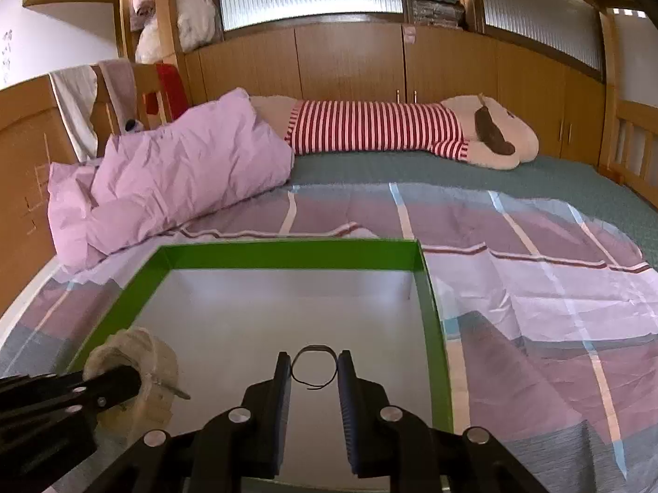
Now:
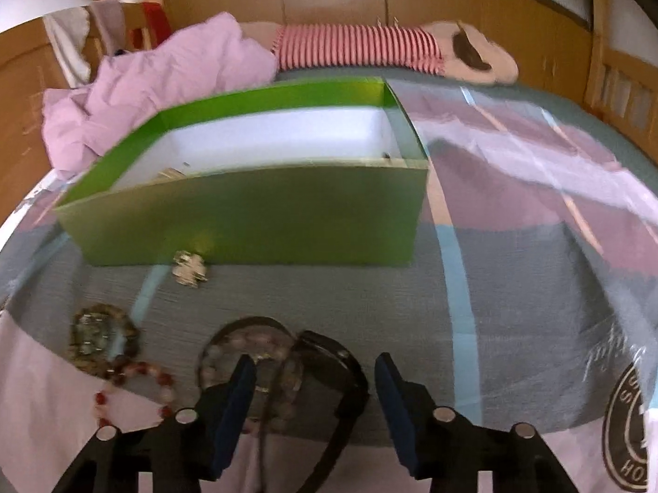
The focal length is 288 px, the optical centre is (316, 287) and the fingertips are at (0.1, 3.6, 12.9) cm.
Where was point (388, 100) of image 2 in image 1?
[417, 264]
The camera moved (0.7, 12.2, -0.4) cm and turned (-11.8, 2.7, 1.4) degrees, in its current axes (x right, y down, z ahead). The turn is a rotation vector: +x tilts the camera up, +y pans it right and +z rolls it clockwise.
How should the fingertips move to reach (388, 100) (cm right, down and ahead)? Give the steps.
In image 1: (417, 264)
Lens distortion: too large to triangulate
Estimated depth ~ 22.1 cm
Right of the camera ~ 6.7 cm
Down from the camera ~ -17.6 cm
From the fingertips = (right, down, depth) - fingertips = (6.7, -17.6, 22.1) - (0.1, 3.6, 12.9) = (6.6, -21.2, 9.2) cm
Between the fingers? no
